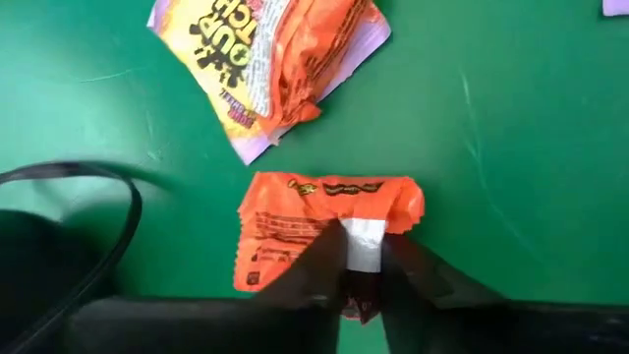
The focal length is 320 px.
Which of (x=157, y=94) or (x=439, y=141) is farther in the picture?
(x=157, y=94)

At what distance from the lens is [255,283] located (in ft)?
0.361

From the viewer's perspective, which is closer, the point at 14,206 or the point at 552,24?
the point at 552,24

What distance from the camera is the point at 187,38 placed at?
0.135 m

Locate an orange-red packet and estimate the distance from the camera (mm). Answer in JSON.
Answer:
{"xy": [285, 208], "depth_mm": 109}

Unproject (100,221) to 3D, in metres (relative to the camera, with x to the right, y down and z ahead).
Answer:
(-0.130, 0.025, 0.189)

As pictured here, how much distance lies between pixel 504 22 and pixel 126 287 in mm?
218

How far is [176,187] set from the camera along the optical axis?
16.2 cm

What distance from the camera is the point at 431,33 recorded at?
0.108 m

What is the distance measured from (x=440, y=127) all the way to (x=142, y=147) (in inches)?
5.96

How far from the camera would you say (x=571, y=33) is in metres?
0.093

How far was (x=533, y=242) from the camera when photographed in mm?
99

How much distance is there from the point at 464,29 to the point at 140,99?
0.523 ft

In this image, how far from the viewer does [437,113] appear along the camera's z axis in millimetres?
109

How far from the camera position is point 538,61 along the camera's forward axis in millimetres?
96

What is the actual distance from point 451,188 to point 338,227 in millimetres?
43

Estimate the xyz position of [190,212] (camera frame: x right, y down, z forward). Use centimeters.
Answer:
(-6.4, 1.6, 15.9)

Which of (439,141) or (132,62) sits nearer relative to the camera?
(439,141)
